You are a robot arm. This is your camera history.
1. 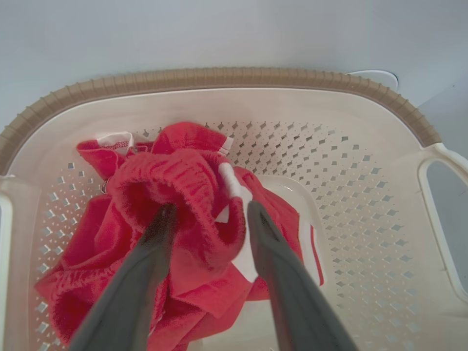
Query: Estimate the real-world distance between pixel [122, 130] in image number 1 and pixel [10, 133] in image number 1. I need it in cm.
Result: The Euclidean distance from pixel [122, 130] in image number 1 to pixel [10, 133] in image number 1 measures 6.8 cm.
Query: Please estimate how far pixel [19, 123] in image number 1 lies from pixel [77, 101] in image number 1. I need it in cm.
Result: A straight line from pixel [19, 123] in image number 1 to pixel [77, 101] in image number 1 would be 3.9 cm long.
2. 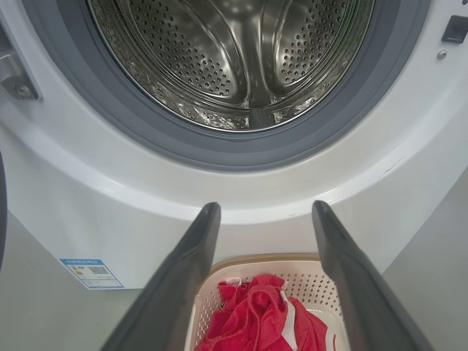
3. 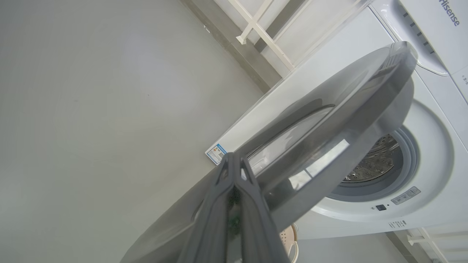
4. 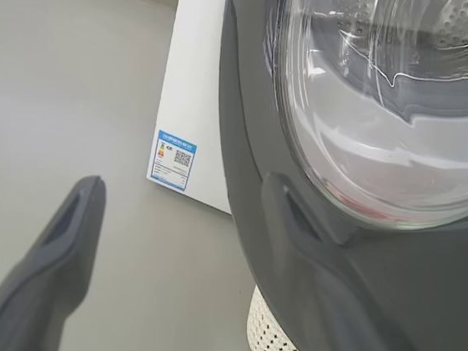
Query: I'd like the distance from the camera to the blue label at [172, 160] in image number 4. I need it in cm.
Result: The blue label at [172, 160] in image number 4 has a depth from the camera of 65.7 cm.
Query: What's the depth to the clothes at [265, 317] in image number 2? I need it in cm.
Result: The photo places the clothes at [265, 317] in image number 2 at a depth of 28.5 cm.
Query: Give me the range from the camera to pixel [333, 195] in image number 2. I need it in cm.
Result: Pixel [333, 195] in image number 2 appears at a camera distance of 29.9 cm.
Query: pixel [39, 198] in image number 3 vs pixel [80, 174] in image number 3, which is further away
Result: As for pixel [39, 198] in image number 3 and pixel [80, 174] in image number 3, the farther away is pixel [80, 174] in image number 3.
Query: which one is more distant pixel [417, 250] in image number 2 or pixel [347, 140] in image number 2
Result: Measured from the camera, the farther of pixel [417, 250] in image number 2 and pixel [347, 140] in image number 2 is pixel [417, 250] in image number 2.
